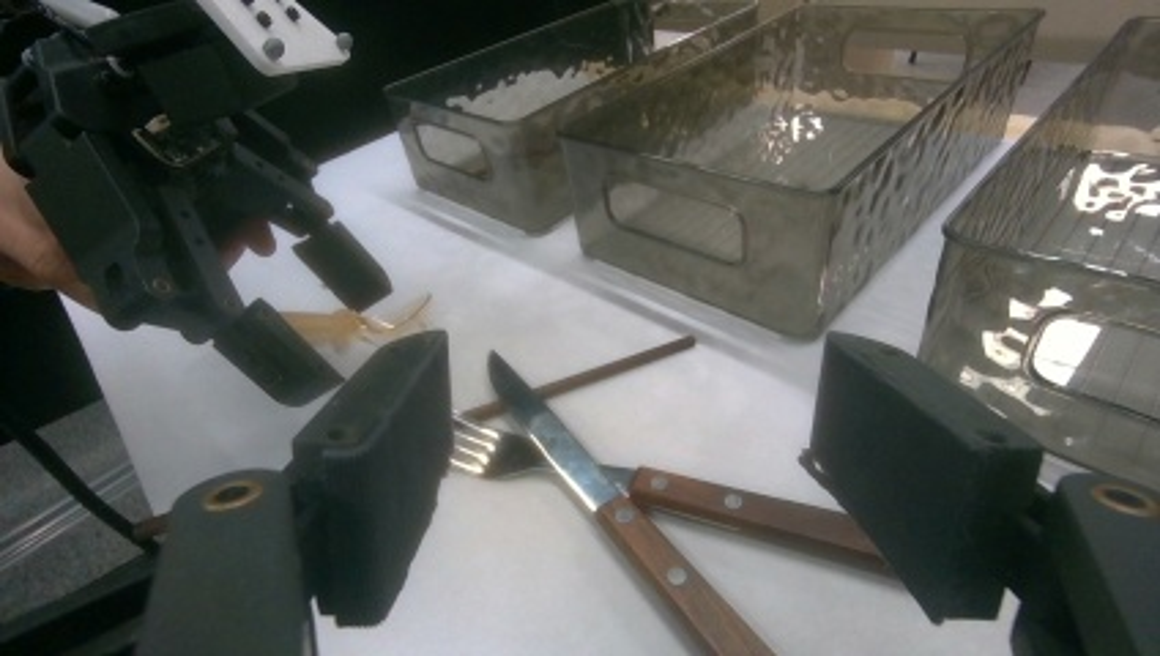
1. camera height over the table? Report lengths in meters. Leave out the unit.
0.190
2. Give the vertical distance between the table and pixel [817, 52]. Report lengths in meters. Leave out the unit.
0.046
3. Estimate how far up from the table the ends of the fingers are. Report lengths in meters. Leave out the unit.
0.114
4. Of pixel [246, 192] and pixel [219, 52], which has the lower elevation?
pixel [246, 192]
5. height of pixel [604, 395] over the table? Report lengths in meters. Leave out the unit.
0.000
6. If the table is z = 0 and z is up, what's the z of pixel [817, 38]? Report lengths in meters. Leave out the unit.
0.056
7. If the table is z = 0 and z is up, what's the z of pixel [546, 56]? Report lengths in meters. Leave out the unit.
0.056
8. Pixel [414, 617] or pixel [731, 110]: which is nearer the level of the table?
pixel [414, 617]
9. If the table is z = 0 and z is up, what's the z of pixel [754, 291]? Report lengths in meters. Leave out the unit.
0.022
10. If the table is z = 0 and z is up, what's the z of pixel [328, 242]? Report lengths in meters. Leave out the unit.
0.072
